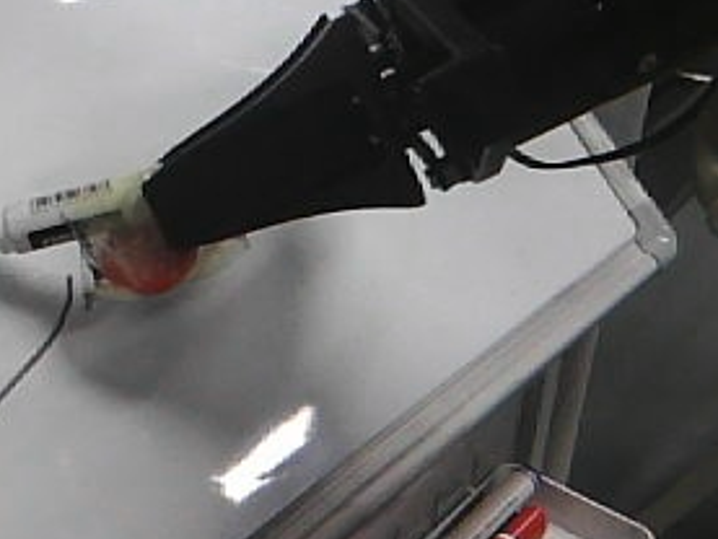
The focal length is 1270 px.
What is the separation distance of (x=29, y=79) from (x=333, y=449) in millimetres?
155

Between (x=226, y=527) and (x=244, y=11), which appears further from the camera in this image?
(x=244, y=11)

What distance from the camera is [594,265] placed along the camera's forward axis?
1.889 ft

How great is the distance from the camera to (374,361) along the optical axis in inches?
17.77

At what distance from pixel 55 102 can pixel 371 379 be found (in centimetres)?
14.4

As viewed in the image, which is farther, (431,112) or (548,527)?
(548,527)

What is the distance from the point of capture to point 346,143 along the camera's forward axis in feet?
1.099

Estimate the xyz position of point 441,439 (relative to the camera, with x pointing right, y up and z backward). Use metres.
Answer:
(0.029, -0.060, -0.459)

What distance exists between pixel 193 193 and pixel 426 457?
15.6 cm

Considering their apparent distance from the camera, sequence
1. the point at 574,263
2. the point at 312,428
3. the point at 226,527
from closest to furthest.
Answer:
the point at 226,527 → the point at 312,428 → the point at 574,263

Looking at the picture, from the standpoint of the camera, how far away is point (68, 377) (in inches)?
14.10

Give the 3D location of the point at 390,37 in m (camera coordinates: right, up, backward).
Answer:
(0.008, 0.060, -0.333)

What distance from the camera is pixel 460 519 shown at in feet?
2.145

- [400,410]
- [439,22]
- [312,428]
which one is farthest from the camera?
[400,410]

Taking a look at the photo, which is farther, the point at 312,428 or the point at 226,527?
the point at 312,428

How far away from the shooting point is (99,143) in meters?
0.403

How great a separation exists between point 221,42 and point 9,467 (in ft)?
0.632

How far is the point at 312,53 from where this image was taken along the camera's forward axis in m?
0.335

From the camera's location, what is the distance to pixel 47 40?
406mm

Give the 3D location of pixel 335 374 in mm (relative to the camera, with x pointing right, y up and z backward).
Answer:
(-8, -36, -435)

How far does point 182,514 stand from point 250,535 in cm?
2.6

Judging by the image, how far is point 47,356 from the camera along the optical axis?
356 mm

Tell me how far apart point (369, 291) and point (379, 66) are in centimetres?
14.7
